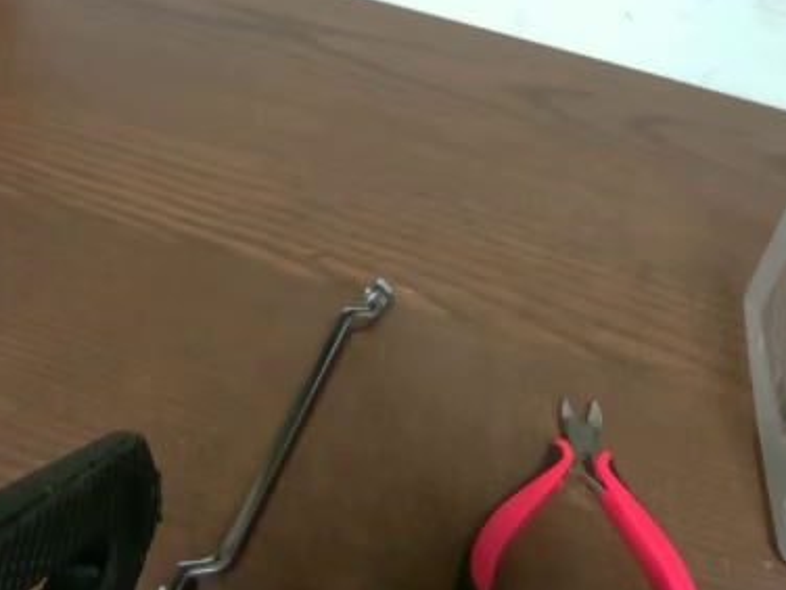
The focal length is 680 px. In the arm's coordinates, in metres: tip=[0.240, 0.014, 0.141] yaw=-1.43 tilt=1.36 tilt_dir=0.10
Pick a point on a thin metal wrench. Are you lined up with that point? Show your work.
Thin metal wrench: at (356, 316)
Spot straight below the gripper: below the picture
Error right in the picture ≈ -0.033 m
Error up in the picture ≈ 0.169 m
Picture right, in the arm's axes = (cos(yaw), sin(yaw)) = (cos(-1.43), sin(-1.43)) = (0.140, -0.990)
Picture up, in the arm's axes = (-sin(yaw), cos(yaw)) = (0.990, 0.140)
Move = error right * picture right + error up * picture up = -0.033 * (0.140, -0.990) + 0.169 * (0.990, 0.140) = (0.163, 0.056) m
Goal = tip + move = (0.240, 0.014) + (0.163, 0.056) = (0.403, 0.070) m
Length of the move = sqrt(0.163^2 + 0.056^2) = 0.172 m
Lined up (within 0.02 m)? 0.172 >= 0.02, so no
